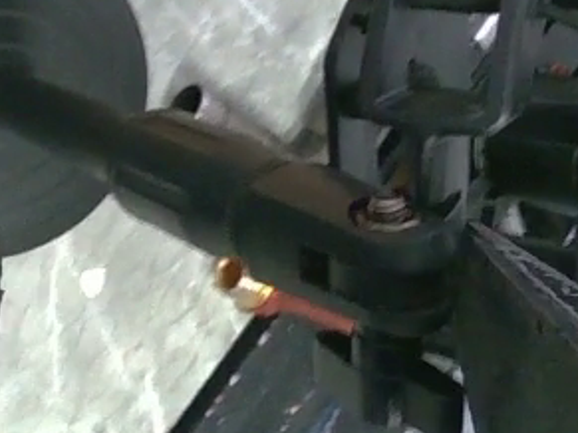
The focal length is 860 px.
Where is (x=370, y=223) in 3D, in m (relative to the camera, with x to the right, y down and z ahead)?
(0.012, 0.001, 0.128)

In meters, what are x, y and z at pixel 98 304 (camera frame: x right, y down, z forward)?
(-0.070, 0.032, 0.314)

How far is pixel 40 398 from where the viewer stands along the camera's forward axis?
31.0 centimetres

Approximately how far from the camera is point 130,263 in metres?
0.32

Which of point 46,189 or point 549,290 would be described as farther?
point 46,189

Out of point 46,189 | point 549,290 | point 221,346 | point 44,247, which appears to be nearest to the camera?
point 549,290

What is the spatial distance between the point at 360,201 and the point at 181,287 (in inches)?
8.49

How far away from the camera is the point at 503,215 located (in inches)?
5.82

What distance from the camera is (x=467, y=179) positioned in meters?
0.14

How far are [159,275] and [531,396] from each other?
0.23 meters

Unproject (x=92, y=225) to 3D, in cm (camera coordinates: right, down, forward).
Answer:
(-7.0, 0.3, 30.5)

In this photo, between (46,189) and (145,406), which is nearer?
(46,189)

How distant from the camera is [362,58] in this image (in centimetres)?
14.1

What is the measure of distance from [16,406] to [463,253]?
0.21 m

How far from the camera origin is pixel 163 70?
12.08 inches

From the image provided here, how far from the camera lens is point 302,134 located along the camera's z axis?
0.35 m

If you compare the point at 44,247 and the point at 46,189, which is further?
the point at 44,247

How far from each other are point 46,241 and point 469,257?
181 millimetres

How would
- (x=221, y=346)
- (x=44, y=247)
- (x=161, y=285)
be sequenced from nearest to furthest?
1. (x=44, y=247)
2. (x=161, y=285)
3. (x=221, y=346)

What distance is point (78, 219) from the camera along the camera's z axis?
290 millimetres

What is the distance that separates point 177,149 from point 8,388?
0.17 m

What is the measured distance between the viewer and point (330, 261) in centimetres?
13.0

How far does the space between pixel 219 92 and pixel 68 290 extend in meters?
0.09
